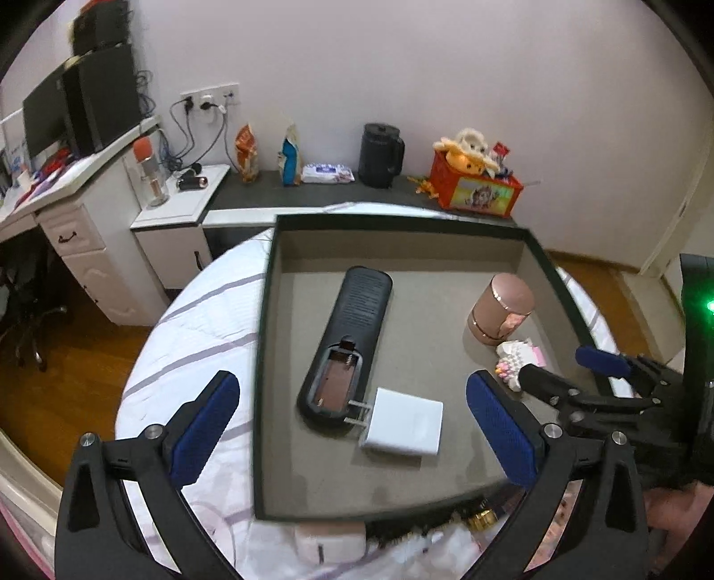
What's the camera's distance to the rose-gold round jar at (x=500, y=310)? Around 0.200 m
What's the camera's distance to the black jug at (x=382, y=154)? Around 0.856 m
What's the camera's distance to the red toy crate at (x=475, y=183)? Around 0.847 m
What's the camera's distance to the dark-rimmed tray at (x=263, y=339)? Around 0.169 m
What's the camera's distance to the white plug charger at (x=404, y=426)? Around 0.159 m
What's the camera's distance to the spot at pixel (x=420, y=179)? Around 1.055 m
